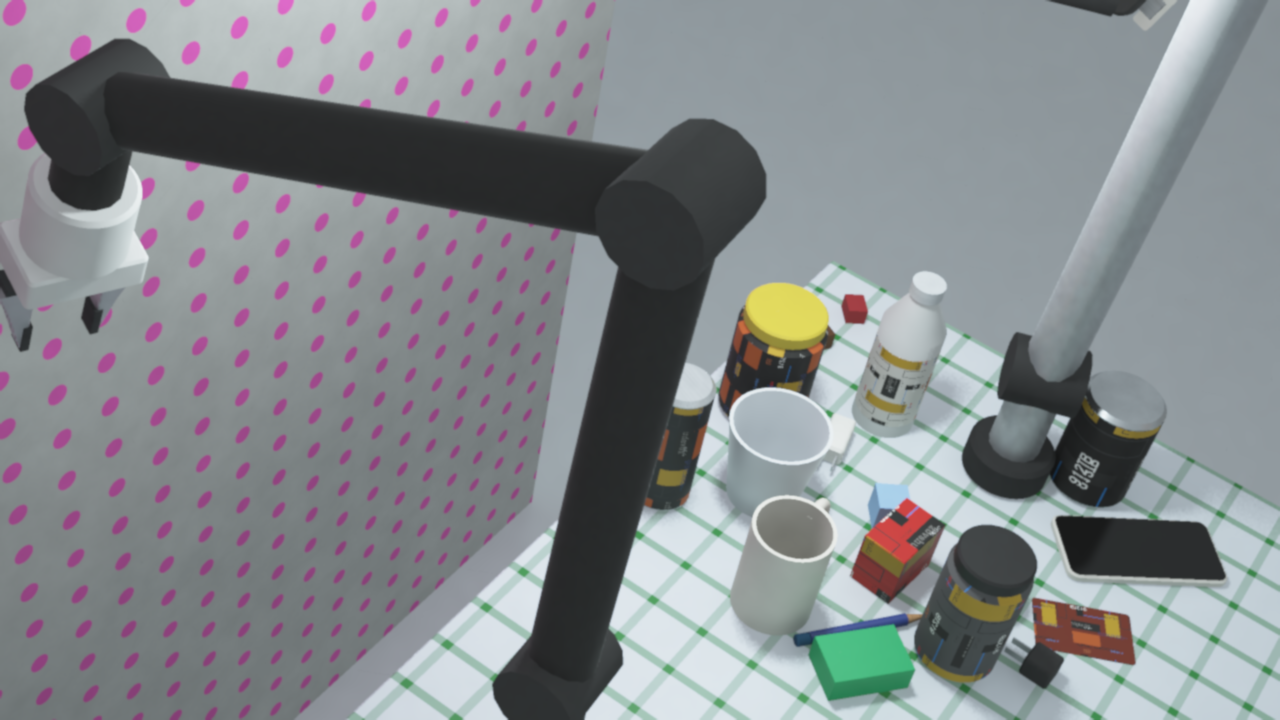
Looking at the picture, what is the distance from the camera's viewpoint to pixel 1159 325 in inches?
109.34

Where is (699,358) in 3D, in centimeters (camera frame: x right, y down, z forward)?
(8.9, -0.2, 255.2)

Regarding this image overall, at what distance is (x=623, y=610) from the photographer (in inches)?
54.74

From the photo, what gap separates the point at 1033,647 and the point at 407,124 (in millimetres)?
762

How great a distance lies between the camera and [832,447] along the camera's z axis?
153.5cm

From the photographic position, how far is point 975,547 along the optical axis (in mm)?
1327

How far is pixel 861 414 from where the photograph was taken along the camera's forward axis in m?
1.580

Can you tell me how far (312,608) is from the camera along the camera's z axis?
1889mm

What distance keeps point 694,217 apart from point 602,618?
1.100 feet

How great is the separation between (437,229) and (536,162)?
2.809 feet

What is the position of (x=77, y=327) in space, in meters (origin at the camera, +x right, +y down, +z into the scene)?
(-0.424, -0.024, 1.292)

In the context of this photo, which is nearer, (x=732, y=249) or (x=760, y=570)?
(x=760, y=570)

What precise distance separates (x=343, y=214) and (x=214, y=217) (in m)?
0.179

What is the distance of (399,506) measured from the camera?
6.386ft

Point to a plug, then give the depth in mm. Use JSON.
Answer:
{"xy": [1037, 662], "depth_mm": 1389}

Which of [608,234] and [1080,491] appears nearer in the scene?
[608,234]

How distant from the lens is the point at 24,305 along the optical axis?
1.104 m

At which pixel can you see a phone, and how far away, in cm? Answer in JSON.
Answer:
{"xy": [1137, 551], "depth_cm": 151.6}

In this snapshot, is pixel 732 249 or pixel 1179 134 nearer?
pixel 1179 134
